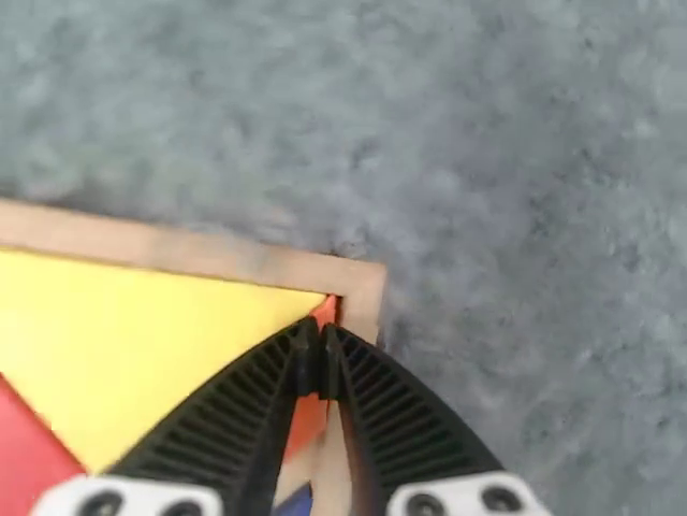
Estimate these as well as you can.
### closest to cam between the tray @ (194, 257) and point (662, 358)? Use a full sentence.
Comparing the tray @ (194, 257) and point (662, 358), the smaller distance from the camera belongs to the tray @ (194, 257).

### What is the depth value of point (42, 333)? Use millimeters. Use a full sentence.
The estimated depth of point (42, 333) from the camera is 117 millimeters.

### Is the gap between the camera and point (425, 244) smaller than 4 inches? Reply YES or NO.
NO.

